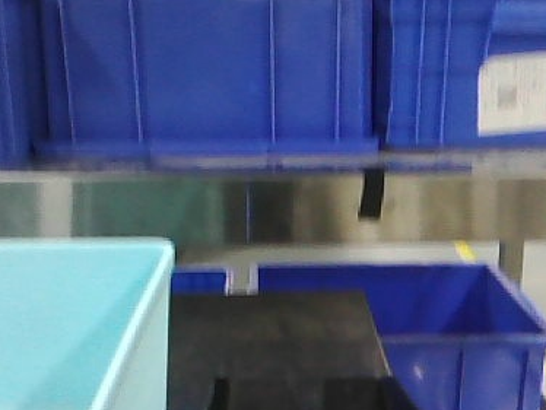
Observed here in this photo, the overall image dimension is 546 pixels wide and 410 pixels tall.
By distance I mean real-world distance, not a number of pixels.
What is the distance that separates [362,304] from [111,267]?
249 millimetres

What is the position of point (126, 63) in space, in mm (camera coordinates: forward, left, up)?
(736, 146, 141)

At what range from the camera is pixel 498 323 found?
135.7 centimetres

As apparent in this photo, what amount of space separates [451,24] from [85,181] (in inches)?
15.97

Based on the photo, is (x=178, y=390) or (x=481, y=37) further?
(x=481, y=37)

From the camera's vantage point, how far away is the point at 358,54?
2.436 feet

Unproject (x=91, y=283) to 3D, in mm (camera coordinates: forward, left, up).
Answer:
(413, 103, -45)

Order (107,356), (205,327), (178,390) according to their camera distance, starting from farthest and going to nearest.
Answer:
(205,327) > (178,390) > (107,356)

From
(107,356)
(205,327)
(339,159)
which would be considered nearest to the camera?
(107,356)

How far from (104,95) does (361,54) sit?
264 mm

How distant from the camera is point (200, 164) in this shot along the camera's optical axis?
0.680m

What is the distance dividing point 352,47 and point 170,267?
0.422 m

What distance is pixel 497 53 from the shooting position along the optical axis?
0.755 metres

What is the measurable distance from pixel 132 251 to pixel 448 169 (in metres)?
0.299

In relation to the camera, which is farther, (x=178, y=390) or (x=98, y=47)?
(x=98, y=47)

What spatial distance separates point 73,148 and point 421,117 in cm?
35.8

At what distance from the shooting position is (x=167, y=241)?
59.0 centimetres

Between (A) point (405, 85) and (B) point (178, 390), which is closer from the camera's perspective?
(B) point (178, 390)

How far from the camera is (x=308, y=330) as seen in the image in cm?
54.7

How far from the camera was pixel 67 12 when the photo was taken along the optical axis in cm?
72.6

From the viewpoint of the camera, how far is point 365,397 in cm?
10.8

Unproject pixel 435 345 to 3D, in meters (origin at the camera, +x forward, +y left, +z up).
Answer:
(1.169, -0.267, -0.230)

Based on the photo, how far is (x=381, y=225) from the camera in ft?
1.935
